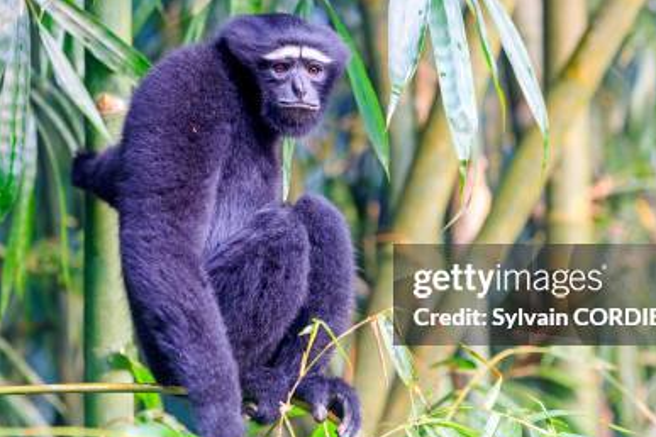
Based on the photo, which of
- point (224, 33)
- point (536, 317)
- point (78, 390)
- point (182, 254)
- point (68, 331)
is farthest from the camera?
point (68, 331)

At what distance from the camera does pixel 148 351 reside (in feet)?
17.8

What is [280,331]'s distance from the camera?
582 cm

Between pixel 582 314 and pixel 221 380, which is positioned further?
pixel 582 314

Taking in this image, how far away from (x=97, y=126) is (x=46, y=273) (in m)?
4.57

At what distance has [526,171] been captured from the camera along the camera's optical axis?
701 cm

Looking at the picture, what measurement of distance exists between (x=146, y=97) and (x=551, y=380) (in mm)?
3417

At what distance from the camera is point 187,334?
5.03 m

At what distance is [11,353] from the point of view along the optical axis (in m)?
8.93

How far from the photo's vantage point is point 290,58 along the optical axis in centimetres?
619

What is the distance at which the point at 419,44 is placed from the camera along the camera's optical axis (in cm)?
466

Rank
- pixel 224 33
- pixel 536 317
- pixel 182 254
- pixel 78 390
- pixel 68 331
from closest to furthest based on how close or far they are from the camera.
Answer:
pixel 78 390, pixel 182 254, pixel 224 33, pixel 536 317, pixel 68 331

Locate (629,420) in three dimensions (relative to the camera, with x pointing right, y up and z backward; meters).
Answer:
(1.14, -0.77, -9.71)

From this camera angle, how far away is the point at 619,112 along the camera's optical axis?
12.1 m

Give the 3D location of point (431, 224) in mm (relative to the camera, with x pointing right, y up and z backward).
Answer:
(289, -17, -7153)

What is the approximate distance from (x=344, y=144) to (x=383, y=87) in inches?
144

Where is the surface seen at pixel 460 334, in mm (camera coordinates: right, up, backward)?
(379, -333, -7354)

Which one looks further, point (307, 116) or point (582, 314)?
point (582, 314)

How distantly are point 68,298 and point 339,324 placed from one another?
13.7 ft

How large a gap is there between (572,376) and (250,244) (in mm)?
2351

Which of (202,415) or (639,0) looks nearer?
(202,415)

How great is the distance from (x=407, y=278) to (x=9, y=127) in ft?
7.21

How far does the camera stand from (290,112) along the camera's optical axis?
20.4ft
